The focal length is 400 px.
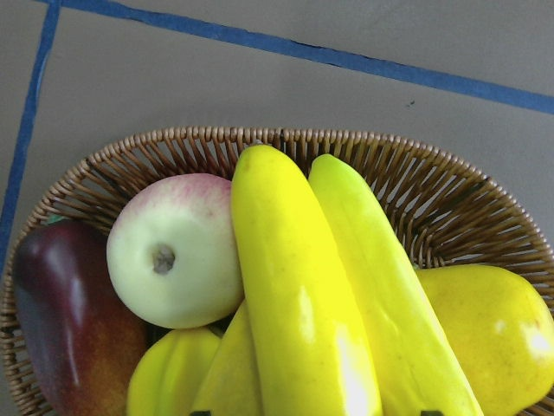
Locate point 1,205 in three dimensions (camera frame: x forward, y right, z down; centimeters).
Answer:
(27.5, -19.1, -0.1)

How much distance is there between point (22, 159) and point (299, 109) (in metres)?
0.191

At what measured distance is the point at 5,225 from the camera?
0.276 metres

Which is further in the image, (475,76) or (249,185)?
(475,76)

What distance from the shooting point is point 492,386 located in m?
0.170

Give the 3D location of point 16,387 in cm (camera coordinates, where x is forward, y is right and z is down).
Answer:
(23.4, -15.4, 10.6)

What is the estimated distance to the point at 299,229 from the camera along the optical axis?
0.519ft

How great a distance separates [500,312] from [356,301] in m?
0.069

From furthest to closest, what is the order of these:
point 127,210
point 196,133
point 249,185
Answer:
point 196,133
point 127,210
point 249,185

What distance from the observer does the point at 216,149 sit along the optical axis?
221 millimetres

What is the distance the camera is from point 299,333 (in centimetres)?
14.1

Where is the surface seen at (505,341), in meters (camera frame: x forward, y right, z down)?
(0.171, 0.097, 0.058)

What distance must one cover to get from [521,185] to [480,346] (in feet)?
0.385

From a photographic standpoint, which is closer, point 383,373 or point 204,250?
point 383,373

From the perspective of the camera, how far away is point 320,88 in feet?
0.822

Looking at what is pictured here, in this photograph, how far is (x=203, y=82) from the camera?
0.844 ft

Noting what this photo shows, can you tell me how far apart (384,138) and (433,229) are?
0.068 m

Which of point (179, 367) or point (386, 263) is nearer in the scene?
point (386, 263)

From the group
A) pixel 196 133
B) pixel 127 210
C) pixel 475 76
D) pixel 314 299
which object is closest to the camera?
pixel 314 299

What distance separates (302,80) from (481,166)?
0.400 ft

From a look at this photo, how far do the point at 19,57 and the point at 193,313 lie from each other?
0.218 meters

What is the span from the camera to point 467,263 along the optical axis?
0.232 m

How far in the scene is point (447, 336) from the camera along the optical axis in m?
0.176
